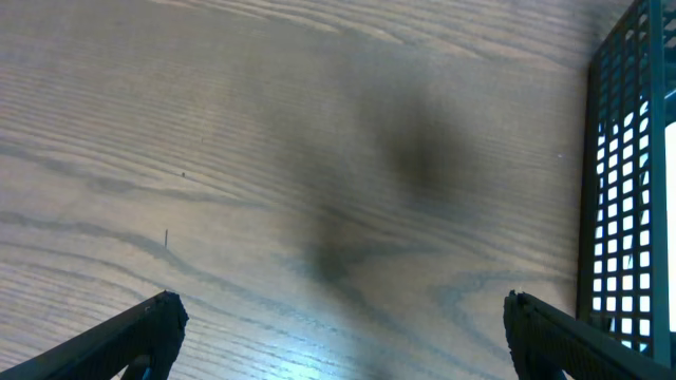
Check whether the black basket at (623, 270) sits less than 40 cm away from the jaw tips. yes
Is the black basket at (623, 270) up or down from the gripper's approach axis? down
